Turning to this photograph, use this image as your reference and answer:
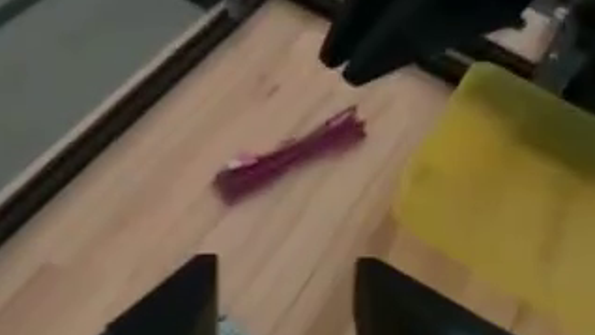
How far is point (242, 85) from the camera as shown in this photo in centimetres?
64.0

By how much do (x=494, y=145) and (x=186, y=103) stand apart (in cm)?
32.0

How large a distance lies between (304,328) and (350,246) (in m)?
0.091

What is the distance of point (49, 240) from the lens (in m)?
0.500

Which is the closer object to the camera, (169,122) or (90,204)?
(90,204)

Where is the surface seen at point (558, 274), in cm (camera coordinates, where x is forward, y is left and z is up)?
(56.7, -23.3, -9.7)

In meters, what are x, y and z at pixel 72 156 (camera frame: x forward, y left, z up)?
(0.541, 0.208, 0.010)

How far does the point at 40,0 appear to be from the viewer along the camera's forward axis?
189.2cm

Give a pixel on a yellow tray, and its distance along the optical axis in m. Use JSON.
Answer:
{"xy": [573, 218], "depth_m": 0.609}

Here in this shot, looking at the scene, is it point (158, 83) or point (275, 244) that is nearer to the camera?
point (275, 244)

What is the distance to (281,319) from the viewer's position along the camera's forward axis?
49.7 centimetres

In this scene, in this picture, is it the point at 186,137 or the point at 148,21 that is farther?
the point at 148,21

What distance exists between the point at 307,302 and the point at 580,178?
321mm

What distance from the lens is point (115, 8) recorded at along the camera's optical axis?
75.58 inches

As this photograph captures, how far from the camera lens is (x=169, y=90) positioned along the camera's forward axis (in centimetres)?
61.9

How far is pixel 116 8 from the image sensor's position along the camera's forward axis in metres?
1.921

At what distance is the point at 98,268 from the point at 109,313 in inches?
1.63

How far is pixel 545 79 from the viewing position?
0.681m
